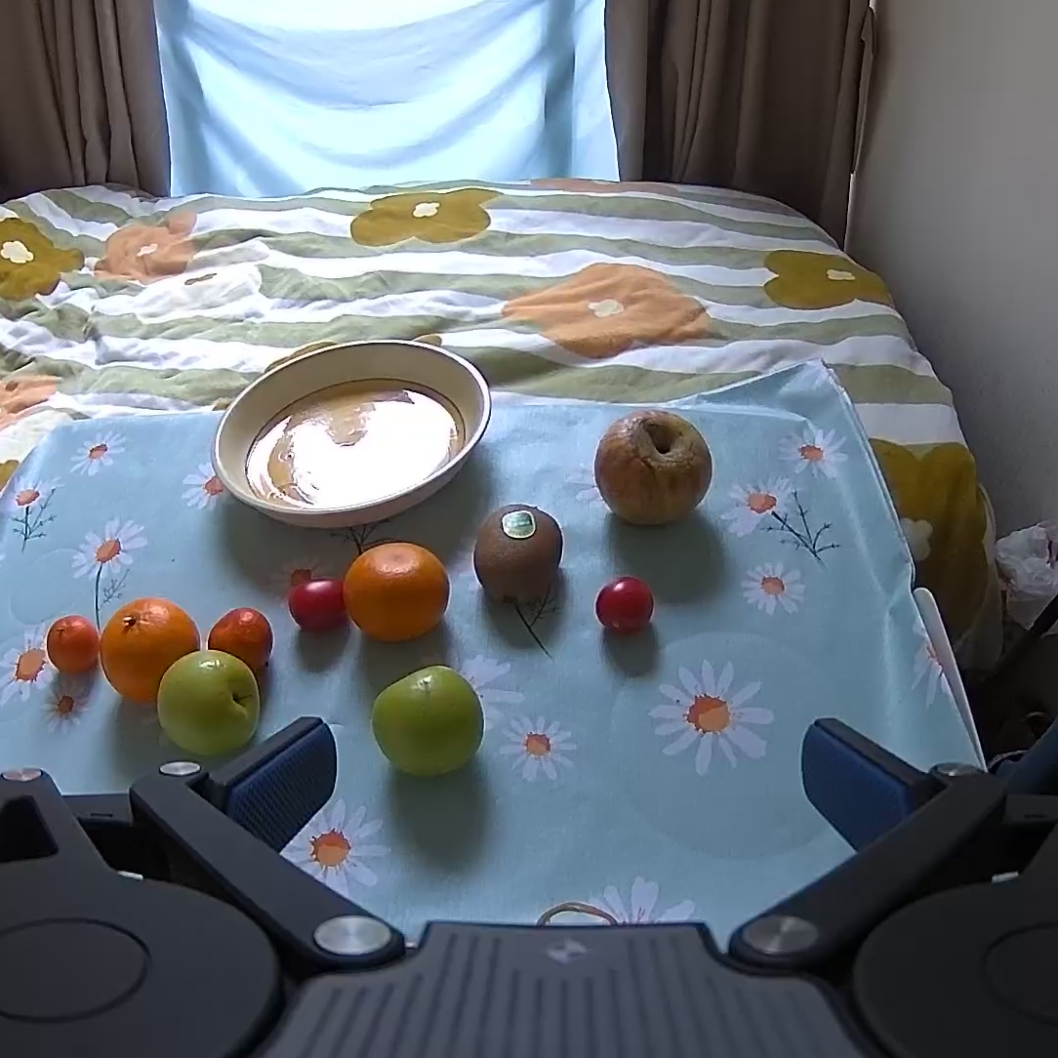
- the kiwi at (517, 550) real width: 0.048 meters.
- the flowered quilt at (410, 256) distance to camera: 1.112 meters.
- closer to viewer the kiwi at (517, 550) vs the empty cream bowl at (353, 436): The kiwi.
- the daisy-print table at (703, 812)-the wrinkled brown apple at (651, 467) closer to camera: The daisy-print table.
